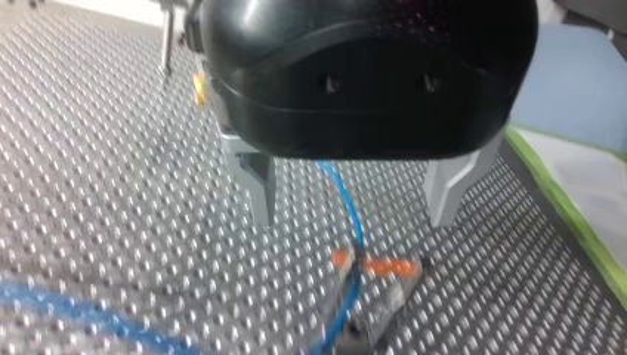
The orange-marked clip at (374, 266) appears at a camera distance of 41.9 cm.
As the crow flies, the orange-marked clip at (374, 266) to point (244, 221) is 12.9 cm.
Comparing point (355, 244) and point (43, 77), the smaller distance from the camera belongs to point (355, 244).
The estimated depth of point (389, 207) from the camera is 50.8 cm.
Depth comparison of point (52, 92) and point (417, 320): the farther is point (52, 92).
Point (417, 320) lies at a distance from point (336, 213) of about 13.7 cm.
The camera sees point (336, 213) at a depth of 46.8 cm.
Point (244, 221) is at a depth of 42.1 cm.
